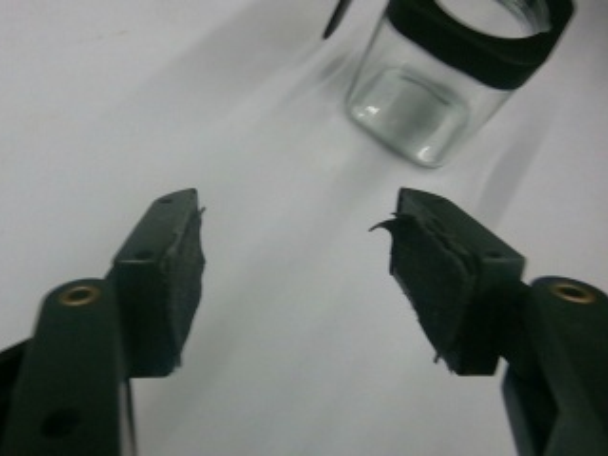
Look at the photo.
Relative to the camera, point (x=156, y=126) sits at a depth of 22 cm.
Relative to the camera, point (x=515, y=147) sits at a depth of 27 cm.
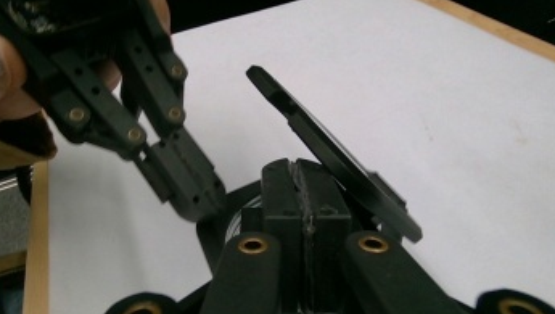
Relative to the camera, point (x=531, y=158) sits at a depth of 28 cm.
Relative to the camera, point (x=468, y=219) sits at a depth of 25 cm.
